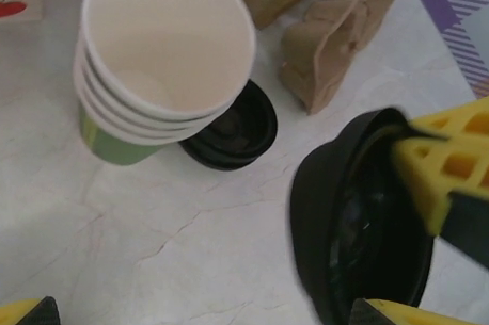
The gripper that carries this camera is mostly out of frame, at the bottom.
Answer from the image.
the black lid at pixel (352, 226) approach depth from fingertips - 8.0 cm
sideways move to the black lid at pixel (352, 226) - right 6.4 cm
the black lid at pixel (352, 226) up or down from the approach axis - down
